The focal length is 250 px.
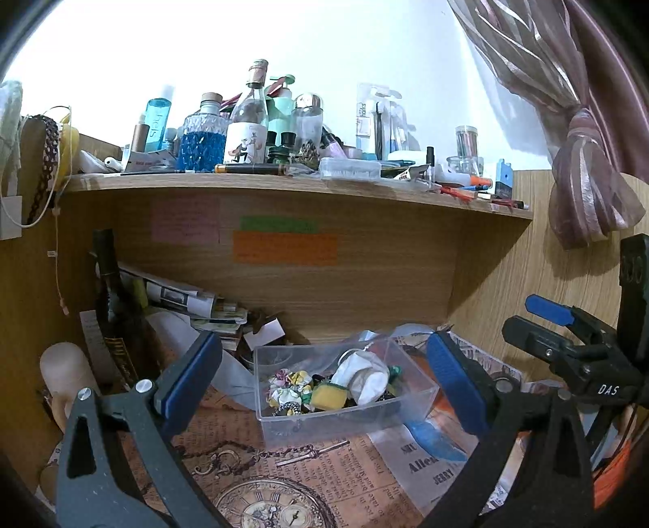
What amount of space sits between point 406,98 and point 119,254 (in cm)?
73.5

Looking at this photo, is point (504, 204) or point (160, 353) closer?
point (160, 353)

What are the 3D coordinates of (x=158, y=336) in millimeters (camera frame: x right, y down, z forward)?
(-233, 105, 283)

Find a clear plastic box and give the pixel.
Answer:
(284, 427)

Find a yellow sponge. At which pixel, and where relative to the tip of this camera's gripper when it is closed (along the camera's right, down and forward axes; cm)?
(327,396), offset (0.4, 12.5, 13.5)

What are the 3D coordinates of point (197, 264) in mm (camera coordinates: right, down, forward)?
(-251, 5, 449)

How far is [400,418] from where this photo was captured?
0.308m

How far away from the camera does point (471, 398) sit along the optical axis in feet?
0.216

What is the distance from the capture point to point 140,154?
0.224 meters

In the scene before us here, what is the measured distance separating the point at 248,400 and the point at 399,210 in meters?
0.470

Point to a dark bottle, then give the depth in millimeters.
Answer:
(118, 309), 228 millimeters

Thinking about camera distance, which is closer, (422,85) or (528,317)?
(528,317)

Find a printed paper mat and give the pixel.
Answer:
(284, 479)

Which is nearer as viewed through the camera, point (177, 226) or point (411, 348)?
point (177, 226)

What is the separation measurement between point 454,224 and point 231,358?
0.566m

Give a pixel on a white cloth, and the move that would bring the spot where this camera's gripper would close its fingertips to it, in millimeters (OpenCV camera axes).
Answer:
(365, 378), offset (56, 122, 176)

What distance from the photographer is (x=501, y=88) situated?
1.253 feet

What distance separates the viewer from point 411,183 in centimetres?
28.7

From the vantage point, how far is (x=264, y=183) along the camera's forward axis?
24.3 cm

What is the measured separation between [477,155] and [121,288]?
69.5 cm

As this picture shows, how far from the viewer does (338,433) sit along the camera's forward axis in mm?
282

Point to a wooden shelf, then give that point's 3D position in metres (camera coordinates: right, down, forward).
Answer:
(284, 185), at (-0.041, -0.079, 0.248)

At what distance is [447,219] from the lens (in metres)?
0.544
